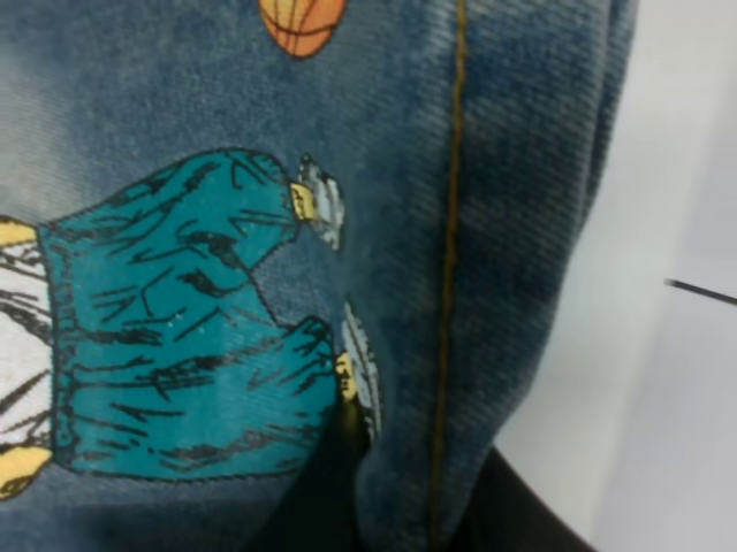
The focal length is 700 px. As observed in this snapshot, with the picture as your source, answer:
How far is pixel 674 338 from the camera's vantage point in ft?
0.855

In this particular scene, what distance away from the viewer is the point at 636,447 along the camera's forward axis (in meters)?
0.291

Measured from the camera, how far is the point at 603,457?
0.997 feet

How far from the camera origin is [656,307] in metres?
0.259

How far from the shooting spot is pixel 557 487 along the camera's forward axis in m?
0.326

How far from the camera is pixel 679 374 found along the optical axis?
0.266 m

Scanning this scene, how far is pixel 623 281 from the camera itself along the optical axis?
0.262 metres

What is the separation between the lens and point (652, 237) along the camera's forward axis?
245mm

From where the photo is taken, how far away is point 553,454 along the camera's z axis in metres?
0.322
